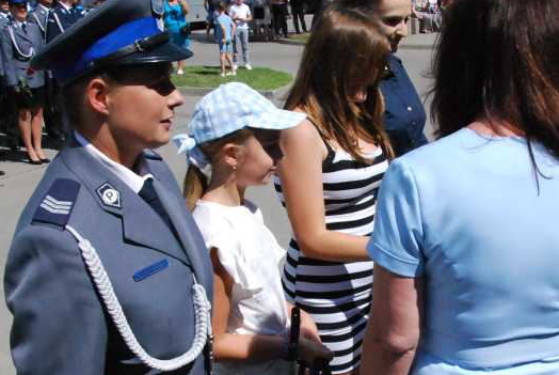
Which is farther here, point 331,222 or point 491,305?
point 331,222

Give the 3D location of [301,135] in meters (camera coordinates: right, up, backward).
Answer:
(0.07, 0.16, -2.65)

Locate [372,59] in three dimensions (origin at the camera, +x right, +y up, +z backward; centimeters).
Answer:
(31, 42, -285)

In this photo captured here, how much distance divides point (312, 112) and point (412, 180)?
119 cm

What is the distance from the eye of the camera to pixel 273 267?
2499mm

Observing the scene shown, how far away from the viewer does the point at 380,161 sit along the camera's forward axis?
2.96 metres

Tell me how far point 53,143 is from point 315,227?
1039 centimetres

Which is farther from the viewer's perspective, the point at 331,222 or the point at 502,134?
the point at 331,222

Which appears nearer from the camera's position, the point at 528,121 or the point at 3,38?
the point at 528,121

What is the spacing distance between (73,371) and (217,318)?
0.66 m

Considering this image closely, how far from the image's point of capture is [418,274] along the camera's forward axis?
5.71 ft

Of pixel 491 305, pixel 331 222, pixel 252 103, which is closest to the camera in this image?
pixel 491 305

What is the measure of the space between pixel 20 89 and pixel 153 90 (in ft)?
29.5

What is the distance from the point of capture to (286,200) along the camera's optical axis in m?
2.72

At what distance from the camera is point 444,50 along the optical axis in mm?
1881

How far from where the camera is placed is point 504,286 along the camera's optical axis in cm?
169

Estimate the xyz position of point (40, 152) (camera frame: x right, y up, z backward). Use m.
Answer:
(-2.99, 0.42, -11.14)

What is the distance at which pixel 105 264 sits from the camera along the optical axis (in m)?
1.77

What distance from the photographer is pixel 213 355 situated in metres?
2.36

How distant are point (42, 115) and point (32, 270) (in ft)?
34.5

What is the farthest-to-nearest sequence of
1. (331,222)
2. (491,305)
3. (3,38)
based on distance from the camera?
1. (3,38)
2. (331,222)
3. (491,305)

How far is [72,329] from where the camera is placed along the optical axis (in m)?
1.71

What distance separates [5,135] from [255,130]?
11171mm
